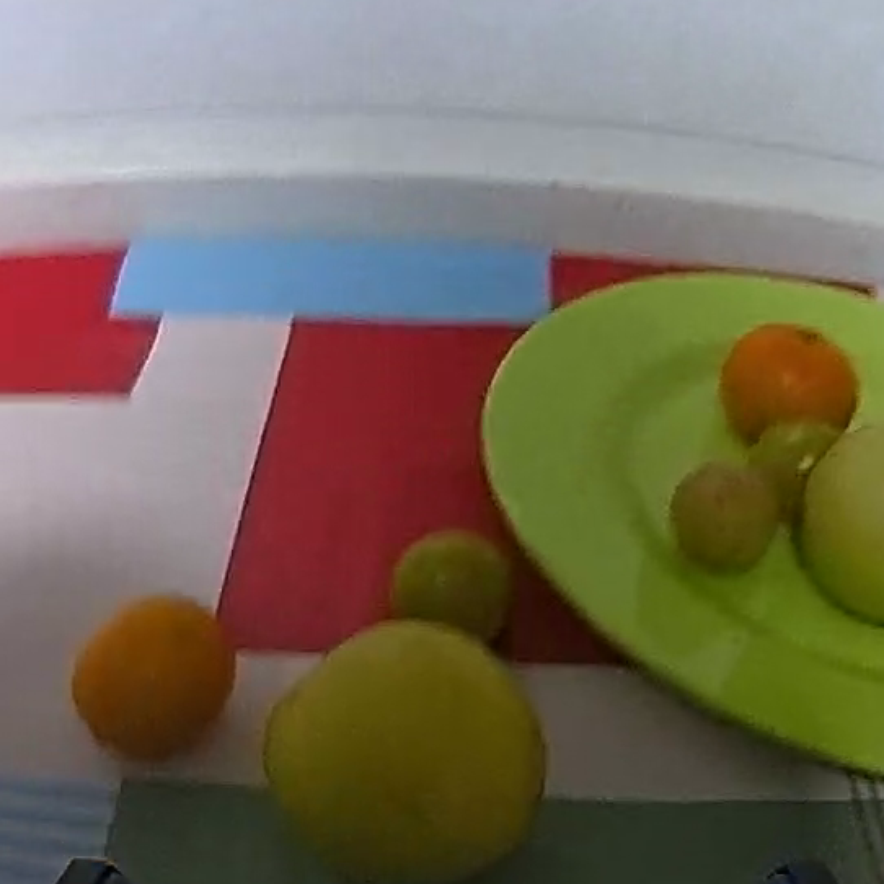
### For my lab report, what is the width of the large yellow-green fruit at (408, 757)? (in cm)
approx. 4.6 cm

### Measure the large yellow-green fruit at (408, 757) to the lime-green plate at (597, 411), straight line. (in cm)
approx. 15.4 cm

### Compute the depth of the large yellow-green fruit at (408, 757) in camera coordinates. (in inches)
approx. 6.5 in

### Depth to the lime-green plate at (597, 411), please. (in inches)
approx. 11.3 in

